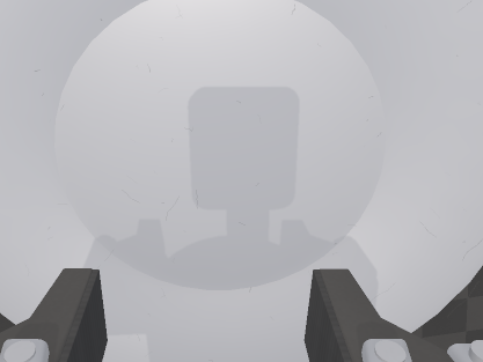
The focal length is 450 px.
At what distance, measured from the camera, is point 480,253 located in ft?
0.561

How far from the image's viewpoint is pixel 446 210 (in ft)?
0.550

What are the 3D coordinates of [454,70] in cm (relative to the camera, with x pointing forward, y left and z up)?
(14.5, -6.6, 3.5)

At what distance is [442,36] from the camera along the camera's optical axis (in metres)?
0.140

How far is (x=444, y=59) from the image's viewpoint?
144 mm

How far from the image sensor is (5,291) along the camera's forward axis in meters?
0.168

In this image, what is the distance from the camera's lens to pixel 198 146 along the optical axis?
160mm

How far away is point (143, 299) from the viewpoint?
18.4 cm

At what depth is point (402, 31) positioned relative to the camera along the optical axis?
5.56 inches

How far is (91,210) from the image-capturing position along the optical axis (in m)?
0.169
